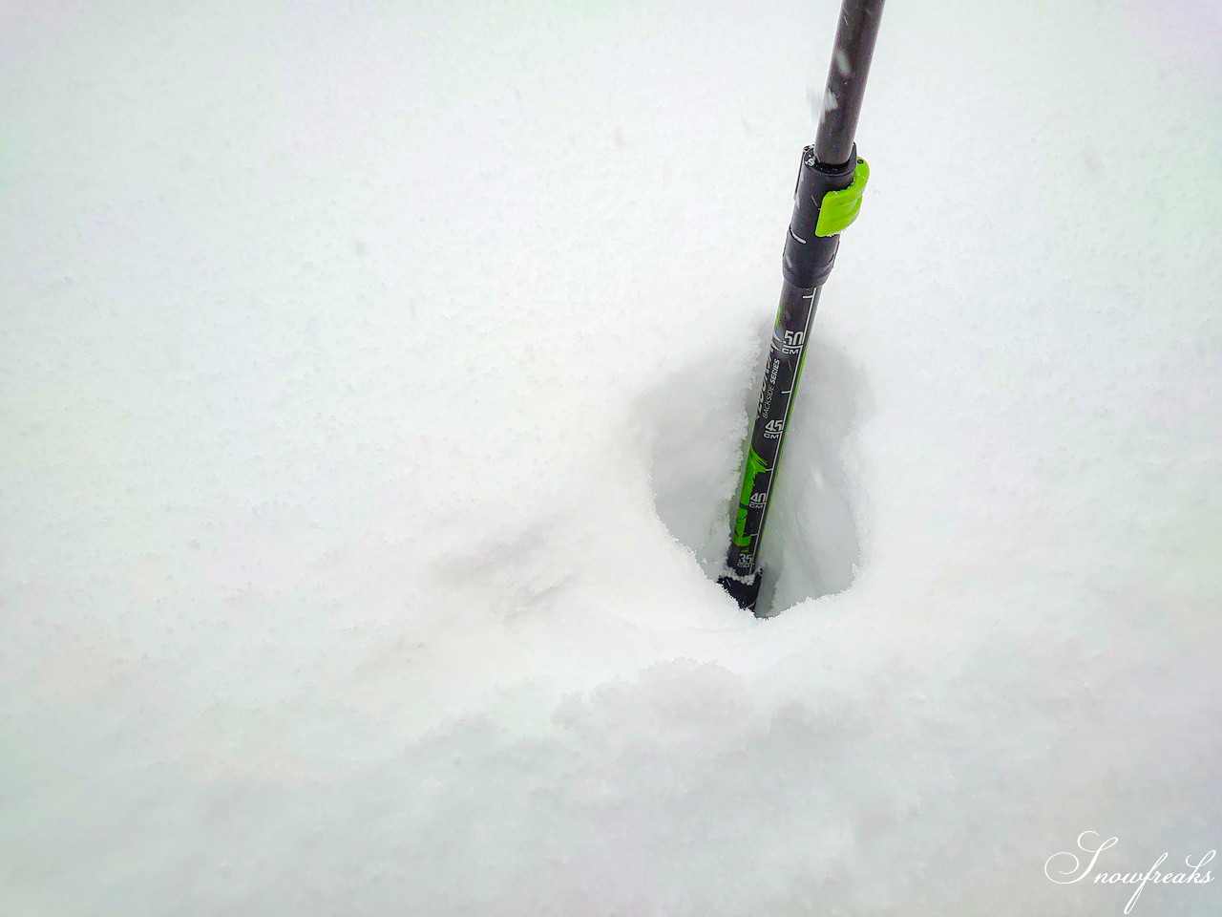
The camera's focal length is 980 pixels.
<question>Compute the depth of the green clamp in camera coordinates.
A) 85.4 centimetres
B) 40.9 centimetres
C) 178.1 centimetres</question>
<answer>B</answer>
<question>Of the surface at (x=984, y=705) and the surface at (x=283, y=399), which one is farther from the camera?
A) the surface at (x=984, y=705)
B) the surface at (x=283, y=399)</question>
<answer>B</answer>
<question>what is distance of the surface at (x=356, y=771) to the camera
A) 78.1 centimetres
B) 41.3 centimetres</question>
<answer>B</answer>
